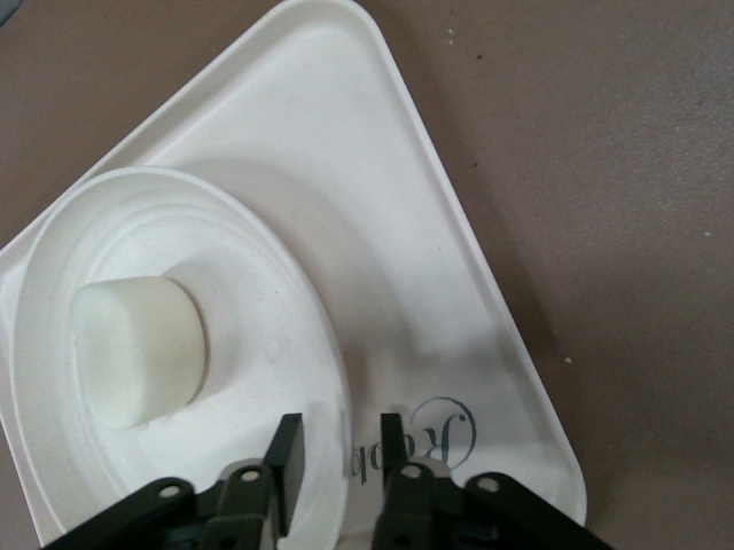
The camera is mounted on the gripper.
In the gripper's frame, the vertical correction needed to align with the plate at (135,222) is 79 mm up.
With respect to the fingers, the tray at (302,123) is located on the left.
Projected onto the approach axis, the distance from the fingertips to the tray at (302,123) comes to 25 mm.
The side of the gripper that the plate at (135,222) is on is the left.
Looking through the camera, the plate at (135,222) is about 190 mm away.
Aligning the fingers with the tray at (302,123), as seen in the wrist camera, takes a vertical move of 118 mm up.
